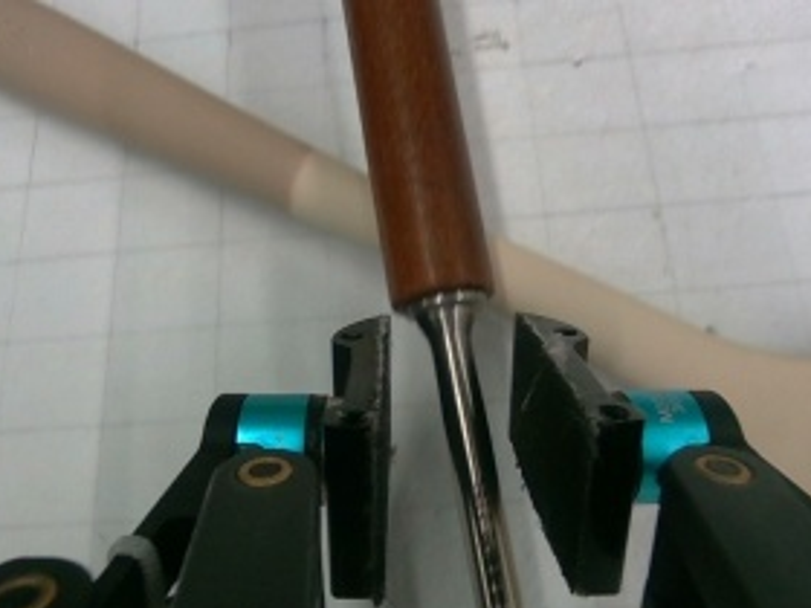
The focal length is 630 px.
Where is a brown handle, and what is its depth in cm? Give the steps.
Pixel: (435, 259)
Endpoints: (369, 155), (464, 139)
Apparent size = sqrt((464 - 369)**2 + (155 - 139)**2) = 96 px
True size ~ 1.4 cm
Depth = focal length * true size / apparent size = 630 * 1.4 / 96 = 9.2 cm
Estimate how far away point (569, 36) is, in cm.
14.8
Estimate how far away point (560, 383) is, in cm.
7.9
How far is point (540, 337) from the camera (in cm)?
8.7
